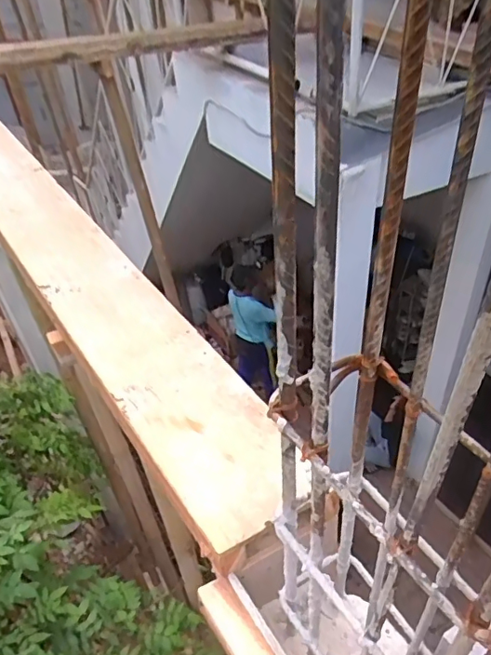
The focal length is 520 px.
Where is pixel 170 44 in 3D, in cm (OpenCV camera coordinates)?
(-26.7, -108.7, 253.8)

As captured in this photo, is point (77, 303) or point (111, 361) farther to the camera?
point (77, 303)

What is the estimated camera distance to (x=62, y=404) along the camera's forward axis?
8.364 ft

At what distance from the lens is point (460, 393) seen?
0.702ft

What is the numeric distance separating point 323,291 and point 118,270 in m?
0.828

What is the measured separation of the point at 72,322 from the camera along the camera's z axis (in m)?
0.944

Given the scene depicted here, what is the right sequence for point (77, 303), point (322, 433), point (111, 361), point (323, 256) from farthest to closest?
point (77, 303), point (111, 361), point (322, 433), point (323, 256)

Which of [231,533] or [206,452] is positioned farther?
[206,452]

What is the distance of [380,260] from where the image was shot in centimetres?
36.2

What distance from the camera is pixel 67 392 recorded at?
2432mm

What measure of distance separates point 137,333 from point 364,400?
548 millimetres

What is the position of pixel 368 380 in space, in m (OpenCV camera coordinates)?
(0.105, 0.047, 0.430)

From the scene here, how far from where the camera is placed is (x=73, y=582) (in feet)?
5.643

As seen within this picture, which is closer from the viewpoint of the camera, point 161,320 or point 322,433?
point 322,433

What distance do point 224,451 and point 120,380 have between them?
222 millimetres

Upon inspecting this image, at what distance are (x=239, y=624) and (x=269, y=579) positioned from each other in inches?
4.13

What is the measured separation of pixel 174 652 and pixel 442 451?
5.815ft

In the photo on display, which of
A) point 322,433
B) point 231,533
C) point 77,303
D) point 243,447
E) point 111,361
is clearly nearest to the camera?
point 322,433

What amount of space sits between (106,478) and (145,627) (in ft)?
3.719

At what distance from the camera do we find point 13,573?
5.018 ft

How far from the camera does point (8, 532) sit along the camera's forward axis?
1.597 meters

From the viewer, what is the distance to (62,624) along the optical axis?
1.642m

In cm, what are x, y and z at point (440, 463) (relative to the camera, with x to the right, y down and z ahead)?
(9.8, 6.8, 24.2)
